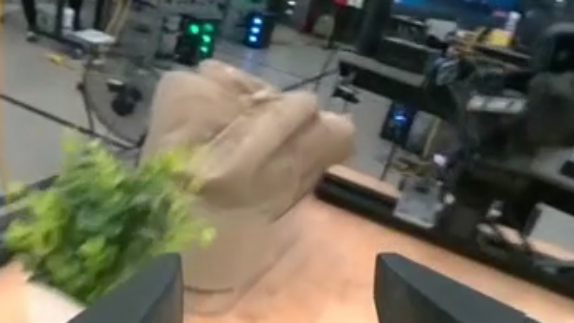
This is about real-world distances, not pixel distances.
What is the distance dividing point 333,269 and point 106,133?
260.4cm

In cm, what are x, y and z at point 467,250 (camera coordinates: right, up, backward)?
(23.4, -11.8, -73.3)

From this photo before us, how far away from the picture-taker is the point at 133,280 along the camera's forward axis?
0.294ft

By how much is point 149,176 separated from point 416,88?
2.913 feet

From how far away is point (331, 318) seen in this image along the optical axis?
20.00 inches

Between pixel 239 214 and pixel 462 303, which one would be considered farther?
pixel 239 214

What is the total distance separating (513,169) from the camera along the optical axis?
693mm

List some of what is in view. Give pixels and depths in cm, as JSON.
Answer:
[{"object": "tan hats", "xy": [235, 171], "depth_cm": 47.0}]

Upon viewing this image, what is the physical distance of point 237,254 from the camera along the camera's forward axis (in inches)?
19.01

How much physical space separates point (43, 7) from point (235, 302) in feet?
16.869

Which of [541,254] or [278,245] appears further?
[541,254]

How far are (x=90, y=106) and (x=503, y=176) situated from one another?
2.473m

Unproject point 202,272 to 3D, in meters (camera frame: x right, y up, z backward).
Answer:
(-0.077, -0.100, -0.476)

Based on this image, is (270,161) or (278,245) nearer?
(270,161)

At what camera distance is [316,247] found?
0.637 metres

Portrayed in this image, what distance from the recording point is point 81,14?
15.710ft

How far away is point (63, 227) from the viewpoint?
30.2cm

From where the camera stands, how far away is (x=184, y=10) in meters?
5.280
